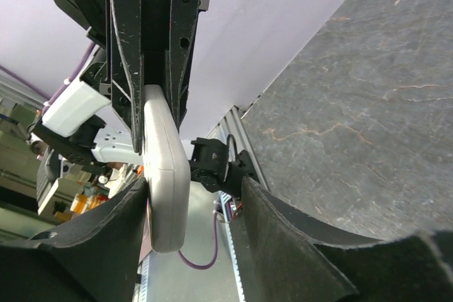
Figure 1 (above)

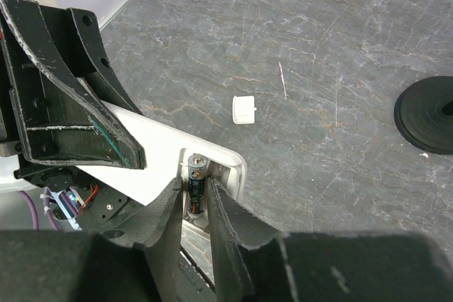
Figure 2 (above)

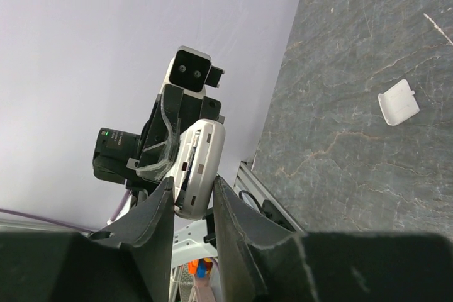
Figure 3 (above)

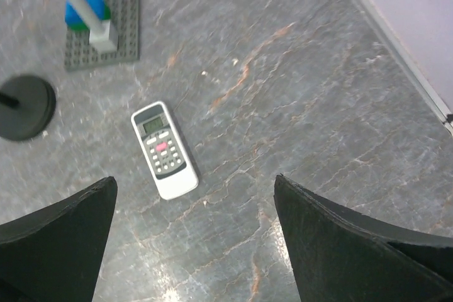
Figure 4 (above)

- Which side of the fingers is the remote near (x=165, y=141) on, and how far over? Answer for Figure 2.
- Left 1.6 centimeters.
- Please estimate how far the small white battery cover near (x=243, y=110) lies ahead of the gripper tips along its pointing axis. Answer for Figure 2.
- About 26.4 centimeters.
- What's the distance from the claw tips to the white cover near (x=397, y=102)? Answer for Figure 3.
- About 31.1 centimeters.
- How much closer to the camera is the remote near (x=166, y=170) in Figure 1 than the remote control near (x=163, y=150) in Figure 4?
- 25.7 centimeters.
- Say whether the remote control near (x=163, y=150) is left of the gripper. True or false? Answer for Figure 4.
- True.
